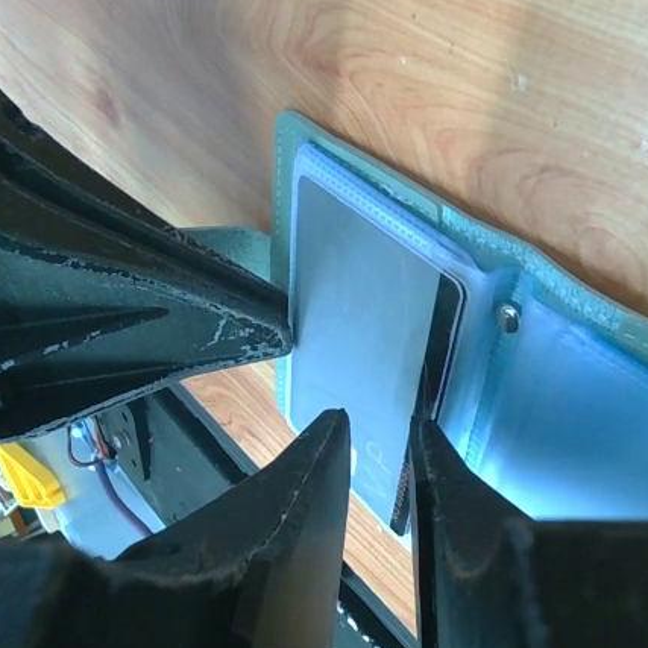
**lateral delta fingertips to the top sleeve at column 366, row 314
Reply in plain English.**
Around 3 millimetres left.

**How far to go forward till I'm level with the top sleeve at column 366, row 314? Reply in plain English.**
About 23 millimetres along the axis.

